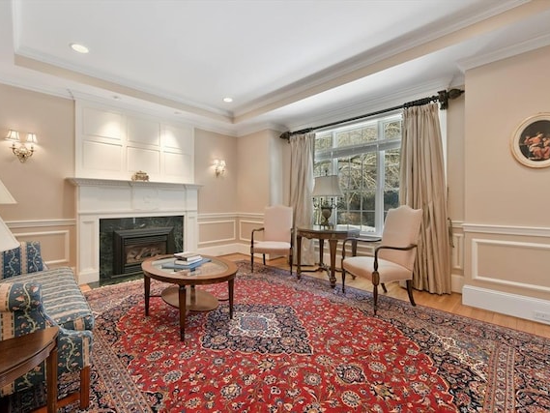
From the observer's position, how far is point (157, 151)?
182 inches

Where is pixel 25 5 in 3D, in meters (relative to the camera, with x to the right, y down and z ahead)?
(-2.20, -1.77, 2.37)

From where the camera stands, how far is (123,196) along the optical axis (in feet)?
13.7

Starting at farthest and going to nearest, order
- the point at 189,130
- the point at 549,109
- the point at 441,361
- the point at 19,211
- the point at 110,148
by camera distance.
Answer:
the point at 189,130, the point at 110,148, the point at 19,211, the point at 549,109, the point at 441,361

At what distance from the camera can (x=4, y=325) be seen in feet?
3.98

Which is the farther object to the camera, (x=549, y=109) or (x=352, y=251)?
(x=352, y=251)

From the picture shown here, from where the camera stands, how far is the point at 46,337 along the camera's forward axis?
46.5 inches

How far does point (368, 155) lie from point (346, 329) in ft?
9.25

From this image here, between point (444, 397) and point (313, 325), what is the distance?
1.08 metres

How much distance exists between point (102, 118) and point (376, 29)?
3863 millimetres

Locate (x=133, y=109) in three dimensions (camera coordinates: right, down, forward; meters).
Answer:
(-2.27, -1.55, 4.34)

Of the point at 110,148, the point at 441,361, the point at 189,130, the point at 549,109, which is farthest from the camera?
the point at 189,130

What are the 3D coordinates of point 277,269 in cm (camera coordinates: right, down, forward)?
(5, 103, 443)

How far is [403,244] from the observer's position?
2983mm

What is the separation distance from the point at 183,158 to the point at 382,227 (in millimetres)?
3633

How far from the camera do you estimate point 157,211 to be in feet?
14.9

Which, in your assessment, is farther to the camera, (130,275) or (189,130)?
(189,130)

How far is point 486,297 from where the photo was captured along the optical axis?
9.21 feet

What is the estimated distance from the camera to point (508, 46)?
8.64 feet

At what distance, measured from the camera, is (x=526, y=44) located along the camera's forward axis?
2561 millimetres

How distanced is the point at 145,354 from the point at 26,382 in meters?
0.74

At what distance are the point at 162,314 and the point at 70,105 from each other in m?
3.24

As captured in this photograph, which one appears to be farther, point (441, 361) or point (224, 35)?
point (224, 35)
